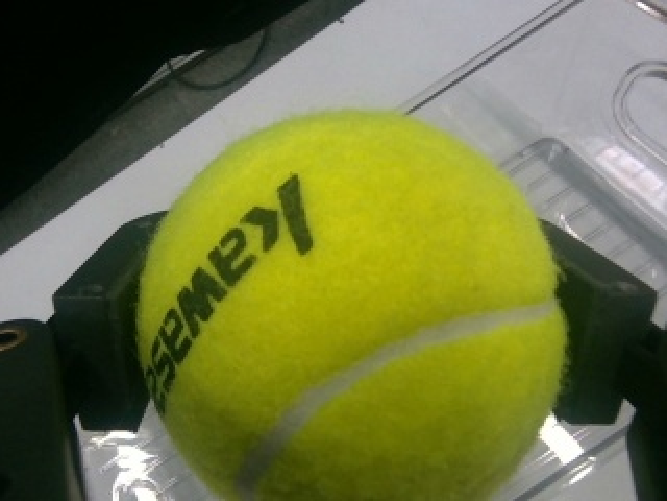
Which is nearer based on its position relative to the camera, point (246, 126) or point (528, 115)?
point (528, 115)

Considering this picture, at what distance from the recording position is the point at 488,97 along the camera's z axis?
0.713 ft

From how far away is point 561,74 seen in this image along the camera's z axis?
175 mm

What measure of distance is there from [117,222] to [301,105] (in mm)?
119

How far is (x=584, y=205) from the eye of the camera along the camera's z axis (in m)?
0.191

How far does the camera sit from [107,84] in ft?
3.616

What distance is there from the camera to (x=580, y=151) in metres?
0.198

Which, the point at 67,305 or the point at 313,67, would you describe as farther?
the point at 313,67

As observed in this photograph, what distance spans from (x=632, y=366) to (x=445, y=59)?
0.667 feet

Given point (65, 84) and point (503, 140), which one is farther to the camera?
point (65, 84)

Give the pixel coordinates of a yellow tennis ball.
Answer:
[349,314]

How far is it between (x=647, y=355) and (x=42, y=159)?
134.7 cm

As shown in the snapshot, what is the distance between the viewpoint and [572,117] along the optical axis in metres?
0.193

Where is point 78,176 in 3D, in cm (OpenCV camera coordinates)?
(-71.5, -20.7, 120.9)

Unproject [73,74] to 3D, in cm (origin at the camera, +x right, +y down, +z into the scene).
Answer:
(-61.5, -41.8, 102.2)

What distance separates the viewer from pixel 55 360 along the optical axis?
64mm

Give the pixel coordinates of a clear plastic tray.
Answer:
(651,134)

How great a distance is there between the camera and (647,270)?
17.7 centimetres

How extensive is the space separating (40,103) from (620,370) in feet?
4.110
